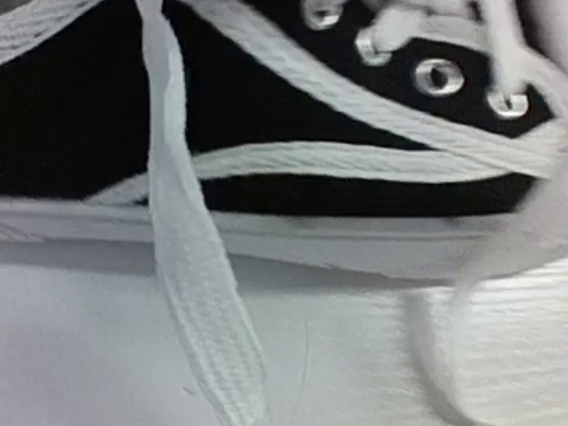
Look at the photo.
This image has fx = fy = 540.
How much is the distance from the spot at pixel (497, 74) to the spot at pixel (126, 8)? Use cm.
approx 7.5 centimetres

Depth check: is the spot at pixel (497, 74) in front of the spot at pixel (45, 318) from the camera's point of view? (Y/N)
Y

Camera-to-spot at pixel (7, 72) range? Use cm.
About 8.7 centimetres from the camera.

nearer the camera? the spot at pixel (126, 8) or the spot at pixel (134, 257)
The spot at pixel (126, 8), by the look of it.

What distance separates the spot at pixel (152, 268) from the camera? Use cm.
Estimated at 14.6 centimetres.

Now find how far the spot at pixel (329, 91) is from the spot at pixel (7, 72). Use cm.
Roughly 6.0 centimetres in a straight line.

